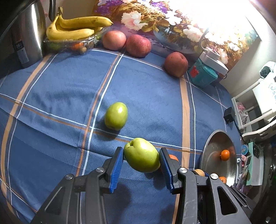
Q: checking depth order, the green fruit at 142,155 or the surface at 151,57 nearer the camera?
A: The green fruit at 142,155 is nearer.
Q: Along the optical axis, what's the offset from the surface at 57,127 to the surface at 166,144?
A: The surface at 166,144 sits 5.3 centimeters further back.
Q: Q: distance between the green fruit at 142,155 and the surface at 196,152?
A: Somewhere around 19.4 centimeters.
Q: Determine whether the surface at 106,130 is positioned farther from the camera than the surface at 182,203. Reply YES or NO.
A: YES
